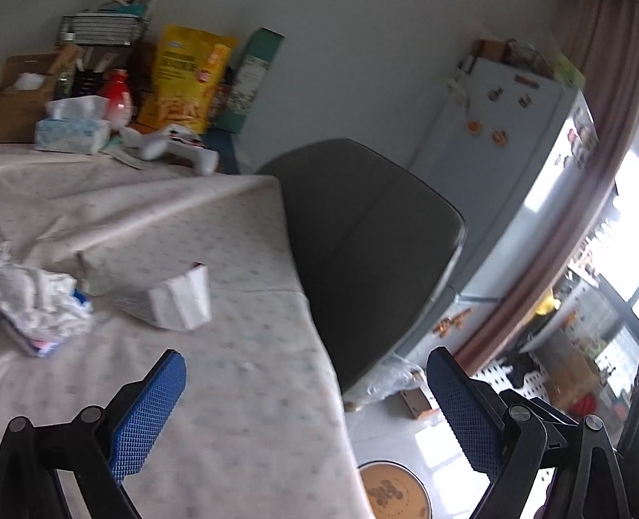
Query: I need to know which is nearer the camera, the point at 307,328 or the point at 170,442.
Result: the point at 170,442
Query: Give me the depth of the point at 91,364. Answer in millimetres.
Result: about 176 millimetres
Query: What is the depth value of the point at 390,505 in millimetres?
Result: about 551 millimetres
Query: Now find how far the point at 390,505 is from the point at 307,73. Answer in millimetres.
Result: about 1299 millimetres
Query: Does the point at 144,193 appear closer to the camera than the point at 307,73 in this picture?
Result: yes
